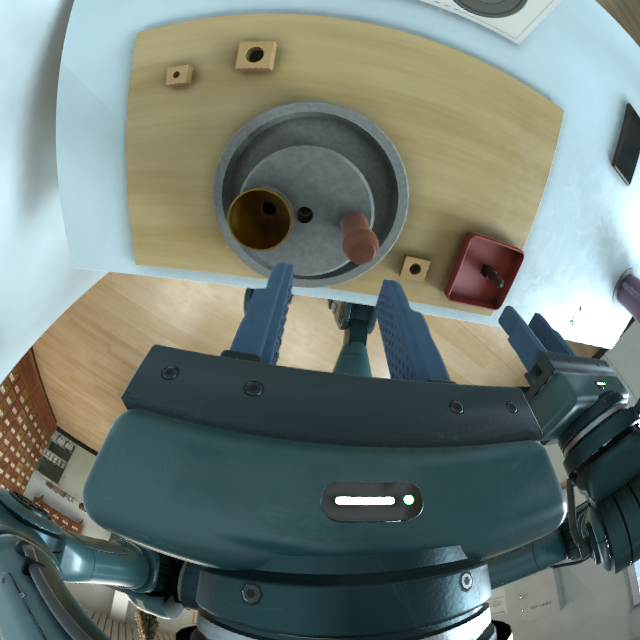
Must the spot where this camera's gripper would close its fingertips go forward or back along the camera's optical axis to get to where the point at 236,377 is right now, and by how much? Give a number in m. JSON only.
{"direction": "back", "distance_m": 0.090}

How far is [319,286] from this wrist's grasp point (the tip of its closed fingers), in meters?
0.207

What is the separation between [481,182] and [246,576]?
42.2 centimetres

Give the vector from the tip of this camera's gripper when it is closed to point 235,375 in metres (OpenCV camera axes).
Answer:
(-0.029, 0.031, -0.090)

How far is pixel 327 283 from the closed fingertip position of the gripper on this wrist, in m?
0.205

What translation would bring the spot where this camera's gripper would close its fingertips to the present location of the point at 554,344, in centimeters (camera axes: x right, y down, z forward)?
(21.5, 4.1, 4.7)

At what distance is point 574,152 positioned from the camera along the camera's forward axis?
0.251 metres

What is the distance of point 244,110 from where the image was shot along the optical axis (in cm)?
26.3

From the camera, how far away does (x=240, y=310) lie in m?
1.372

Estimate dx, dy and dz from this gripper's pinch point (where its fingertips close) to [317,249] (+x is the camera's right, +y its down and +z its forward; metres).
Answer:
(-0.011, -0.047, 0.100)

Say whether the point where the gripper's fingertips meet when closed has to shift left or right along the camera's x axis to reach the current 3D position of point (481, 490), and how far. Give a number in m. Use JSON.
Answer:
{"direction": "right", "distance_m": 0.025}

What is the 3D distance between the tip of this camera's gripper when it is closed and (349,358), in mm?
585

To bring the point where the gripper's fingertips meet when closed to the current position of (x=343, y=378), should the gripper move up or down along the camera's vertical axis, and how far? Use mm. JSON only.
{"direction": "down", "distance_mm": 32}

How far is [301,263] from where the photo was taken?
260mm

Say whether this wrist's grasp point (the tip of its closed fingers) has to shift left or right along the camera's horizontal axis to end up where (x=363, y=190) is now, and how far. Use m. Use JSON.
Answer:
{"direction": "right", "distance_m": 0.028}

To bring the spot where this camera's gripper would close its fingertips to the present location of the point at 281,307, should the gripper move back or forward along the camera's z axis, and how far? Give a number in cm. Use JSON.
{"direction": "back", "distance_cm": 4.1}

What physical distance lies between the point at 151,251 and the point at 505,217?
0.542 m

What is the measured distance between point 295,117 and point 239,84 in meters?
0.095

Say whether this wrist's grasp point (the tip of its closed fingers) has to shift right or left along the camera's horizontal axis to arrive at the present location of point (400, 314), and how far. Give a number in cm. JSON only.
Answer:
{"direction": "right", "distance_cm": 2.7}

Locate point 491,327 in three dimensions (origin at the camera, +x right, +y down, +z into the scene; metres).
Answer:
(0.983, 0.043, 1.388)
